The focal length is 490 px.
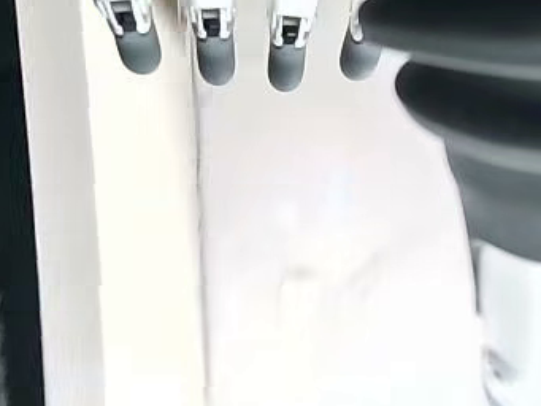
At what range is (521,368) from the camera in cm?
7.9

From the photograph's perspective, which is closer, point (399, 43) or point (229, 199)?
point (399, 43)

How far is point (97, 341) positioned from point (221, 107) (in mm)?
552

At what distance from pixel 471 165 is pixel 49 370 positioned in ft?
1.100

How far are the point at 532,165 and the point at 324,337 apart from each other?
855 mm

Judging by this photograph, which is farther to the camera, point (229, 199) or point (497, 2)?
point (229, 199)

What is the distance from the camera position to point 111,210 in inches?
13.03

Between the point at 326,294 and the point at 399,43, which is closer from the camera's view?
the point at 399,43

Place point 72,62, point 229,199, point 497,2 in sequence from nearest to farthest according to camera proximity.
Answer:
point 497,2, point 72,62, point 229,199

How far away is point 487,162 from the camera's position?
0.060m

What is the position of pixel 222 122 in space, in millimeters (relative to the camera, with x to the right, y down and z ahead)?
(-79, -135, 825)

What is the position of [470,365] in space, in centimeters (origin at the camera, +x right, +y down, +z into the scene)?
(36.1, 29.3, 87.7)

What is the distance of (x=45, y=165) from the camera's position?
0.312 metres

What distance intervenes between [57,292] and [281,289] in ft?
1.860

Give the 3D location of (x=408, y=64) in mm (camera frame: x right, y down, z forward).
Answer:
(19, -19, 66)

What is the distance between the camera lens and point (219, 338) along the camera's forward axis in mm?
868

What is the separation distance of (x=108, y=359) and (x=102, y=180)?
0.119 m

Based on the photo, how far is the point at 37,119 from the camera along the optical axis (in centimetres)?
30.8

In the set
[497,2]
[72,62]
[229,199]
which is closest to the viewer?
[497,2]

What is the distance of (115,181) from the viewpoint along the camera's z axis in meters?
0.340

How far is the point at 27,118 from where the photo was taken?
0.312 m

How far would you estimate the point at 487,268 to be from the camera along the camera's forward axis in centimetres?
7.4
